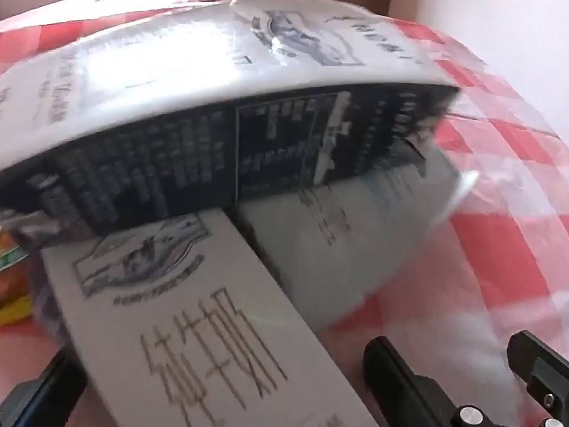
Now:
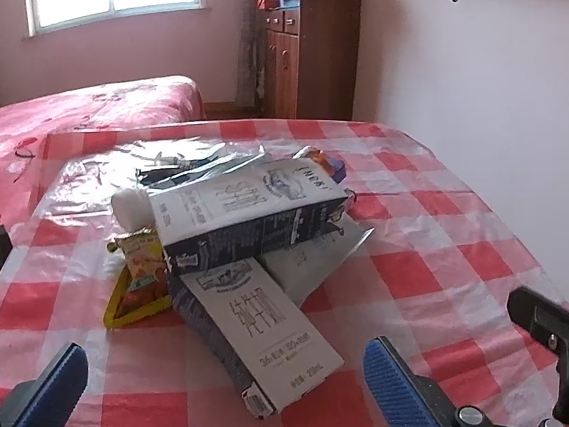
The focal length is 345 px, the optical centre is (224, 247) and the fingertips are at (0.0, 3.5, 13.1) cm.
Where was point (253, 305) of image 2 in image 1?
[203, 343]
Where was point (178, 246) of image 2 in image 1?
out of view
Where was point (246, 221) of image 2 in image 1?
[172, 113]
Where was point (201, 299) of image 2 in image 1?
[74, 324]
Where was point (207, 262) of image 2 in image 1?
[84, 223]
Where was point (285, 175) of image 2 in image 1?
[309, 22]
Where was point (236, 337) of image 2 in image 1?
out of view
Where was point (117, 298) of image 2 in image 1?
out of view
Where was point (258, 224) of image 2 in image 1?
[218, 125]
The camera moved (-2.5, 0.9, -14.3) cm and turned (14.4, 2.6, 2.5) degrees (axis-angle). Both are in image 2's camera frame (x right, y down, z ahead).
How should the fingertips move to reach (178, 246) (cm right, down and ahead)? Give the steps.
In image 1: out of view, so can't triangulate
Estimated depth ~ 20.2 cm
Right of the camera = (x - centre x) * depth / focal length = (178 - 224) * 20.2 / 345 = -2.7 cm
Down from the camera = (y - centre y) * depth / focal length = (246 - 247) * 20.2 / 345 = -0.1 cm
Offset = (right, down, depth) - fingertips = (-2.7, -0.1, 20.2) - (0.0, 3.5, 13.1) = (-2.7, -3.6, 7.1) cm
Between the fingers? no
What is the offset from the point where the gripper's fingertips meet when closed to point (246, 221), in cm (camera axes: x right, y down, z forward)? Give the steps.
In image 1: (172, 113)
Lens distortion: small
With the camera's turn undone = (172, 113) rotated by (-14.4, -2.6, -2.5) degrees = (156, 208)
Disparity in x = 156 - 246 = -90 px
Pixels from centre = 156 - 224 = -68 px
Depth = (focal length * move right - pixels from centre * move ahead) / disparity = (345 * (-2.5) - (-68) * (-14.3)) / (-90) = (-862.5 - 972.4) / (-90) = -1834.9 / (-90) = 20.4 cm
Right of the camera = (x - centre x) * depth / focal length = (246 - 224) * 20.4 / 345 = 1.3 cm
Down from the camera = (y - centre y) * depth / focal length = (221 - 247) * 20.4 / 345 = -1.5 cm
Offset = (right, down, depth) - fingertips = (1.3, -1.5, 20.4) - (0.0, 3.5, 13.1) = (1.3, -5.0, 7.3) cm
Between the fingers? no
